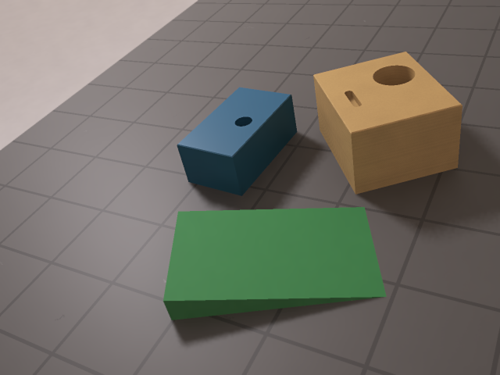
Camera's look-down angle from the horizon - 38°
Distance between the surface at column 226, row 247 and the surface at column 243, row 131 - 8 centimetres
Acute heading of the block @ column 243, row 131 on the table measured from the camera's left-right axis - 58°
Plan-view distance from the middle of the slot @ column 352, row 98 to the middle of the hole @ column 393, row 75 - 3 centimetres
